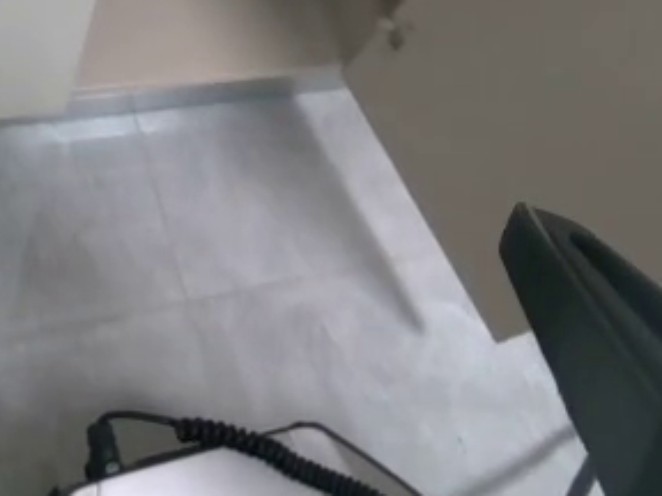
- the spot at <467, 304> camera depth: 111.7 cm
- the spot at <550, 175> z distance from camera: 80.6 cm
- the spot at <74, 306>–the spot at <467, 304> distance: 55.7 cm
